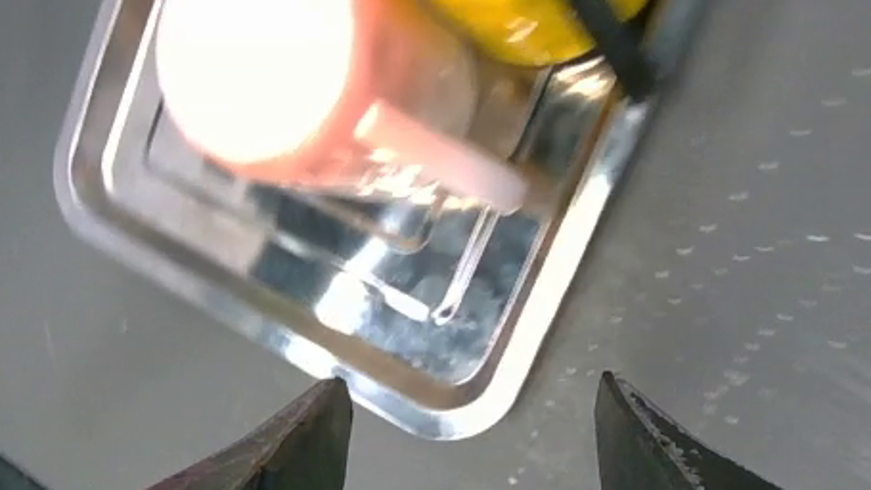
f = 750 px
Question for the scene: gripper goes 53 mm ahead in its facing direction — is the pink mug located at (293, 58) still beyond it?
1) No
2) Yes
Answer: 2
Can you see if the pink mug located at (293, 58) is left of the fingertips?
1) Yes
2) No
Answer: 1
